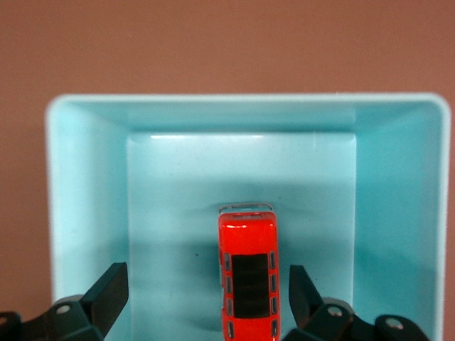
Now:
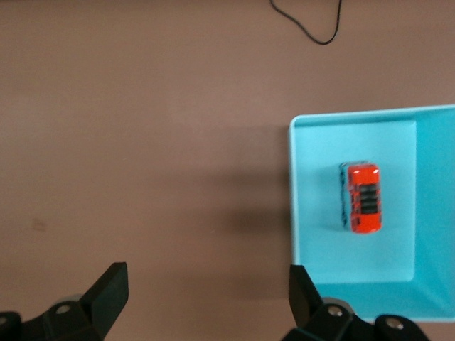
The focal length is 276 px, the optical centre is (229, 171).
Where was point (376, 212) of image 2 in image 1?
[267, 314]
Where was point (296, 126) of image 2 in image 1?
[134, 131]
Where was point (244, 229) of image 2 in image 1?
hidden
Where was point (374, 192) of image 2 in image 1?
[263, 273]
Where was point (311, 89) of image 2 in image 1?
[166, 66]
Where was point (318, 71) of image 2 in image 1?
[181, 33]
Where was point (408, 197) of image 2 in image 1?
[340, 273]
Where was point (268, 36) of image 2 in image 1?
out of view
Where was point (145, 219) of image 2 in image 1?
out of view
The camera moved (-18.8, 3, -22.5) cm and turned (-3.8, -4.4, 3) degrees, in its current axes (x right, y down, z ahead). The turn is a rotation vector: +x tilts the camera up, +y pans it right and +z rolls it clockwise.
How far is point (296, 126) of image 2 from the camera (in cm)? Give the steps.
Match in image 1: (134, 131)
Lens distortion: small
Without the rotation = (134, 131) rotated by (3.8, 4.4, -3) degrees = (154, 118)
Disparity in x = 154 − 296 = -142 px
Pixels from centre = 154 − 229 = -75 px
Depth = (focal length × move right − pixels from centre × move ahead) ÷ disparity = (276 × (-18.8) − (-75) × (-22.5)) ÷ (-142) = (-5188.8 − 1687.5) ÷ (-142) = -6876.3 ÷ (-142) = 48.4 cm
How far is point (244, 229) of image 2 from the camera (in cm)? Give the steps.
Match in image 1: hidden, so can't triangulate
Depth ≈ 51.6 cm
